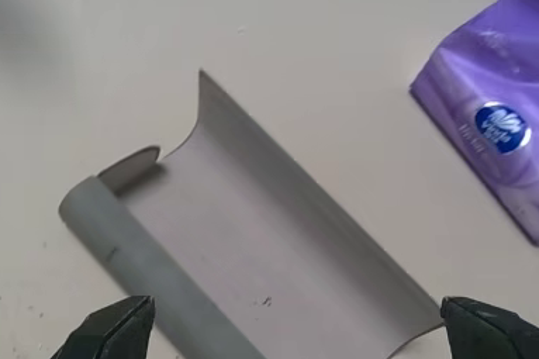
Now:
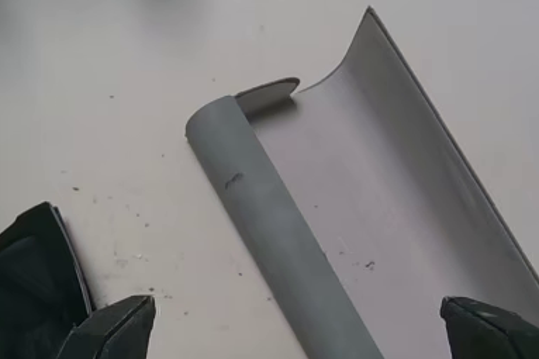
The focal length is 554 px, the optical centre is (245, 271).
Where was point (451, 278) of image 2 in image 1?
[346, 296]
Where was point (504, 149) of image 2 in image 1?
[369, 165]
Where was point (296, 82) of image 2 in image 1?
[156, 149]
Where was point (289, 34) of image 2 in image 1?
[145, 105]
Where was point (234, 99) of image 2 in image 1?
[97, 178]
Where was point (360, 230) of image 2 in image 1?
[250, 270]
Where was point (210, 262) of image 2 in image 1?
hidden
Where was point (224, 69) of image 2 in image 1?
[89, 151]
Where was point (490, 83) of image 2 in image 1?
[342, 109]
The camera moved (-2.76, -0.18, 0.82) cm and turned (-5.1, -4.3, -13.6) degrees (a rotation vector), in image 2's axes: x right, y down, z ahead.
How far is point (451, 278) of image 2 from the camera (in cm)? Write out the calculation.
Match in image 1: (346, 296)
Lens distortion: small
With the camera's turn undone = (346, 296) rotated by (5.1, 4.3, 13.6) degrees = (386, 275)
Shift in x = 386 - 451 = -65 px
Pixels from centre = 386 - 245 = 141 px
Depth = (focal length · move right - pixels from centre · move ahead) / shift = (554 · (-2.76) - 141 · 0.82) / (-65) = (-1529.04 - 115.62) / (-65) = -1644.66 / (-65) = 25.3 cm
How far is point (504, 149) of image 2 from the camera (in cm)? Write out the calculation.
Match in image 1: (369, 165)
Lens distortion: small
With the camera's turn undone = (369, 165) rotated by (5.1, 4.3, 13.6) degrees = (444, 149)
Shift in x = 444 - 504 = -60 px
Pixels from centre = 444 - 245 = 199 px
Depth = (focal length · move right - pixels from centre · move ahead) / shift = (554 · (-2.76) - 199 · 0.82) / (-60) = (-1529.04 - 163.18) / (-60) = -1692.22 / (-60) = 28.2 cm
